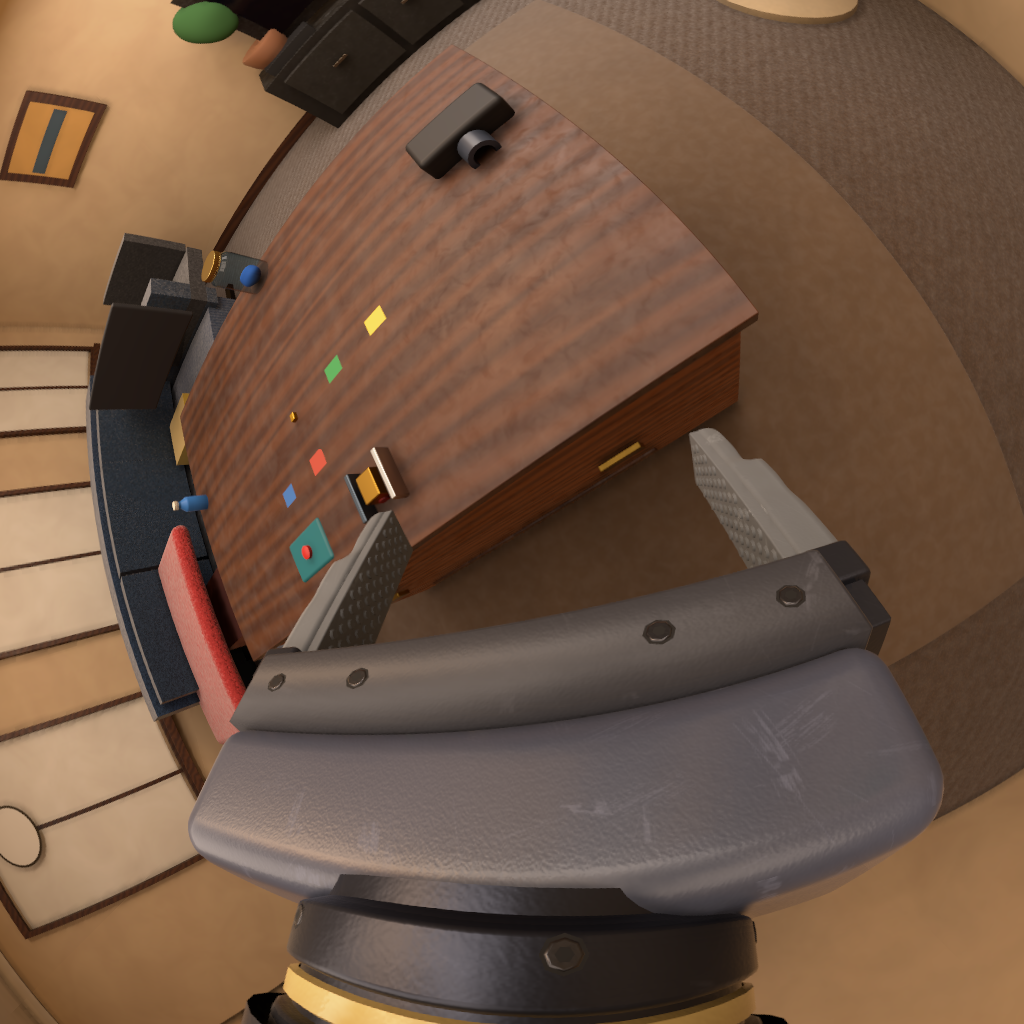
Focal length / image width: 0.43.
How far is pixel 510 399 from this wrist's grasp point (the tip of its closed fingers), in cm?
42.9

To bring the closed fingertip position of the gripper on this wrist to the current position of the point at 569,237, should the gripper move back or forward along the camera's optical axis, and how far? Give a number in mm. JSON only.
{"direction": "forward", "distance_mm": 335}

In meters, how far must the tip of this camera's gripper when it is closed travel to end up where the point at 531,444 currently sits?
0.41

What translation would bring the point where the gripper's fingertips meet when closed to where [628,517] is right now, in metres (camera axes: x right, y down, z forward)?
(0.346, 0.023, 1.150)

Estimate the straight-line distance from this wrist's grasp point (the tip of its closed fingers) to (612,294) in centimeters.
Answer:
42.7

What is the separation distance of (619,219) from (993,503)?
53.00 inches

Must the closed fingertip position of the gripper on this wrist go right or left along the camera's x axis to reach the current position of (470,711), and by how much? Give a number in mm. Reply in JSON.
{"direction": "left", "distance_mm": 16}

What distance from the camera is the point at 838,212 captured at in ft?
2.74

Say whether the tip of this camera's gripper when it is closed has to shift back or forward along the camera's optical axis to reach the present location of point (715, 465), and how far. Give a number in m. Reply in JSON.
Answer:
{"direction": "back", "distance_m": 0.039}

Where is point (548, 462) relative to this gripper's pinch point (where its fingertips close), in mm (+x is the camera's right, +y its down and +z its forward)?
(46, -70, 514)

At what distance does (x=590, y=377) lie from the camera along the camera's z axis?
505 mm

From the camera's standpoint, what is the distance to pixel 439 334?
1.983 ft

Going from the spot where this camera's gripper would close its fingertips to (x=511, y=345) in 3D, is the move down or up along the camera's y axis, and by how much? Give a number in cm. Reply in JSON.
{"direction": "up", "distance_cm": 21.5}

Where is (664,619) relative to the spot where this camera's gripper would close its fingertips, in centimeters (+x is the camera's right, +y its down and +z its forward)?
(1.2, 2.2, -9.6)

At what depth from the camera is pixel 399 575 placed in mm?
155

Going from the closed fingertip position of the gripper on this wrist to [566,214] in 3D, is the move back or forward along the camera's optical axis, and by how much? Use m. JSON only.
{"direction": "forward", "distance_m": 0.332}

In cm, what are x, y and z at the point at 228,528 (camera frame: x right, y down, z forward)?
(-76.6, 4.5, 101.0)

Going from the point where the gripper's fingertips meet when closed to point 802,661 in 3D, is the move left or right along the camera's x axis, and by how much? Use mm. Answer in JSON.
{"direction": "right", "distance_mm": 28}

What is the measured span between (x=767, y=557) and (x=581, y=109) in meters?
1.90

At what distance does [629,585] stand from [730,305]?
3.387ft
